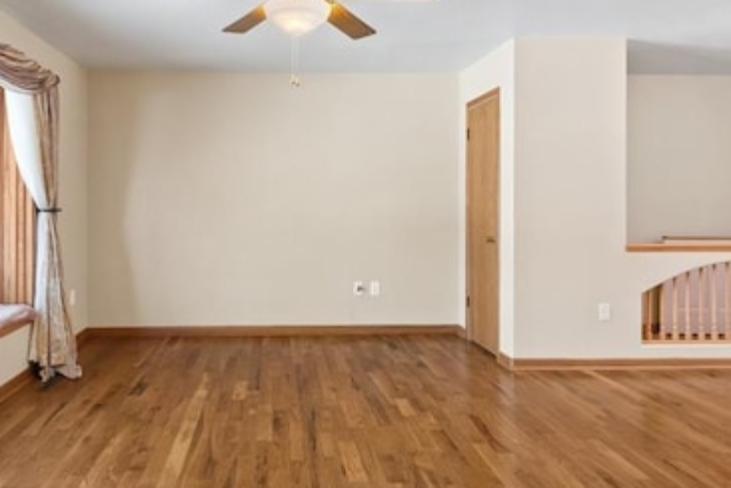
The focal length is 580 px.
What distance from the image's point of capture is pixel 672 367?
481cm

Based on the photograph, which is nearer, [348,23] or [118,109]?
[348,23]

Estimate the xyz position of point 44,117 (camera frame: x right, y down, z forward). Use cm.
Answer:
(-224, -89, 371)

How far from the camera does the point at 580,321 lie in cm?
468

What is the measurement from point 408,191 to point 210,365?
2442mm

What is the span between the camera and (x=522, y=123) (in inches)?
177

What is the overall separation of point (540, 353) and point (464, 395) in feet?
3.15

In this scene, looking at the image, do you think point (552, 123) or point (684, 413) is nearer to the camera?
point (684, 413)

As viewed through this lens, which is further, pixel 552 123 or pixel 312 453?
pixel 552 123

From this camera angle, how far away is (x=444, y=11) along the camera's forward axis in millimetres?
3658

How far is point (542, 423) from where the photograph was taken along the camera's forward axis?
3.51 m

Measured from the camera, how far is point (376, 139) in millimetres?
5494

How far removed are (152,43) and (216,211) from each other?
1.71 metres

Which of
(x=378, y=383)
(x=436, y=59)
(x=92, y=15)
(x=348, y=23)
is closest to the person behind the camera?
(x=348, y=23)

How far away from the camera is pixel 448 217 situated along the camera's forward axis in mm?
5642

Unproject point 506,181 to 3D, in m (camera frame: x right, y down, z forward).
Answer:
(1.07, -0.51, 4.68)

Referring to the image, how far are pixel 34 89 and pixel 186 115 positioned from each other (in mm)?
1785

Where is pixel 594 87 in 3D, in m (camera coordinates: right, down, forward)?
(1.70, -1.20, 4.56)

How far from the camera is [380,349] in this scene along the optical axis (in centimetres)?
509

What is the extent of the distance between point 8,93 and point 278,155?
7.94 feet

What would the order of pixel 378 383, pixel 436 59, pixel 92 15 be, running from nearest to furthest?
1. pixel 92 15
2. pixel 378 383
3. pixel 436 59

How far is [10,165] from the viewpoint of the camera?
3.76 meters

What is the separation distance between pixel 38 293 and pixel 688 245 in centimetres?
485
